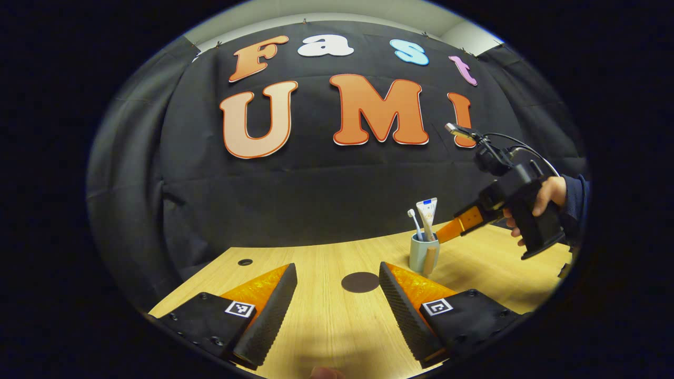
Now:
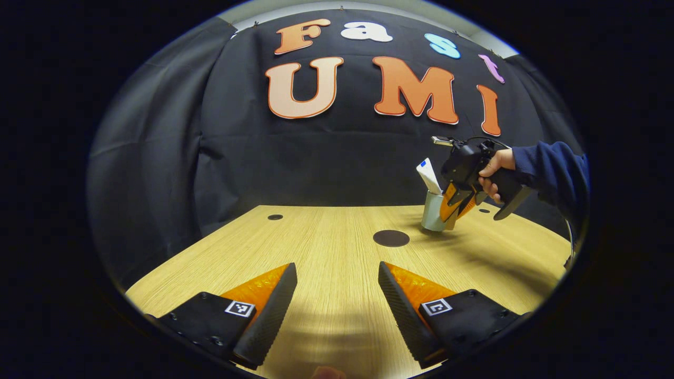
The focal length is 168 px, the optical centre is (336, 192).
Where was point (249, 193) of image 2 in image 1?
[217, 238]
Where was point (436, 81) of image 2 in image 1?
[401, 96]
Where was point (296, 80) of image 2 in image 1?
[250, 113]
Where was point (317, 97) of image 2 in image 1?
[272, 131]
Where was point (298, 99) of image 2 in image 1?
[253, 136]
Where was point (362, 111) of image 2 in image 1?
[320, 143]
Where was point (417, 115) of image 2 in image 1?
[382, 140]
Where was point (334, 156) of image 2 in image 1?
[295, 196]
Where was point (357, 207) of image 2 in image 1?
[328, 245]
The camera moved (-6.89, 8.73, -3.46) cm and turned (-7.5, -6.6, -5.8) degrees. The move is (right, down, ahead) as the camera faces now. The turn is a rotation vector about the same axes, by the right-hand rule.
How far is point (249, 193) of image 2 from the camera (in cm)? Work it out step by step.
In image 1: (217, 238)
Lens distortion: too large to triangulate
Depth ≈ 72.2 cm
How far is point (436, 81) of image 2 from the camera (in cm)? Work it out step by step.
In image 1: (401, 96)
Lens distortion: too large to triangulate
Depth ≈ 49.1 cm
